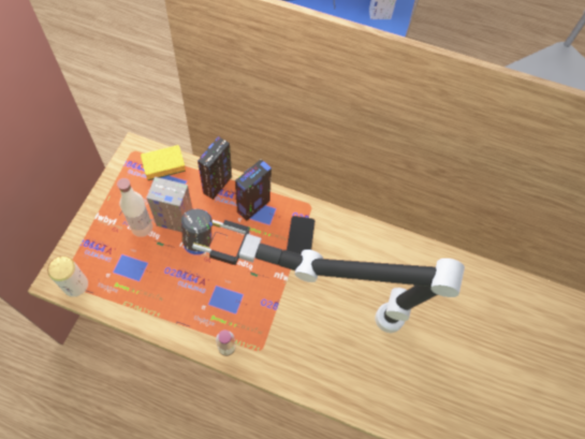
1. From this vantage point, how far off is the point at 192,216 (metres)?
1.28 m
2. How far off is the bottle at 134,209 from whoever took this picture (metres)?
1.34 m
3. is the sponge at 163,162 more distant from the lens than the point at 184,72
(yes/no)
no
